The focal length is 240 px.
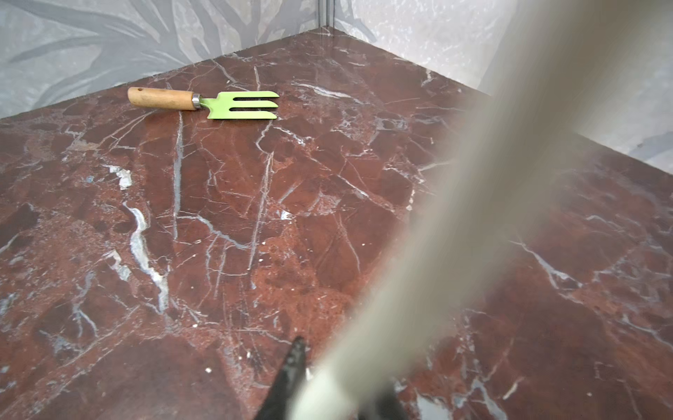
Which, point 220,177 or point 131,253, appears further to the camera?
point 220,177

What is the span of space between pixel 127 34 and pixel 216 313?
0.463 meters

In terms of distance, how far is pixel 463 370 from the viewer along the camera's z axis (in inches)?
6.07

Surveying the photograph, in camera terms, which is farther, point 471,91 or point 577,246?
point 471,91

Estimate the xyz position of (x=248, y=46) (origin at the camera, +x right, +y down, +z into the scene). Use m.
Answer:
(-0.171, -0.327, 0.501)

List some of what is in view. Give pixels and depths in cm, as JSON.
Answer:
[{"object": "green garden fork", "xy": [204, 104], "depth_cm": 32.4}]

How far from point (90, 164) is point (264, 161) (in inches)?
7.70

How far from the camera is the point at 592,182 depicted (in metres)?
0.254

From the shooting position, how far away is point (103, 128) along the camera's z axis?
0.306 metres

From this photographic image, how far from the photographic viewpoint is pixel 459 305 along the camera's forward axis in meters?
0.179

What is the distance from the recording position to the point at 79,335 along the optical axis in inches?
6.50

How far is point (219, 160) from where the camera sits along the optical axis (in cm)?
27.2

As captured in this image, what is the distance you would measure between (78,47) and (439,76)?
56.4 centimetres

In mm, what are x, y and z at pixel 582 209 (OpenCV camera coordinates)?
(252, -2, 234)

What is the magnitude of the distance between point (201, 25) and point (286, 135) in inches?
12.67

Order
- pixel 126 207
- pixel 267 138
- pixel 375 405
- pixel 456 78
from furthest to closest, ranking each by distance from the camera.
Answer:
pixel 456 78
pixel 267 138
pixel 126 207
pixel 375 405

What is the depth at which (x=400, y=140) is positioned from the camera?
0.295m

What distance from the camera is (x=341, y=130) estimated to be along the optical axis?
307mm
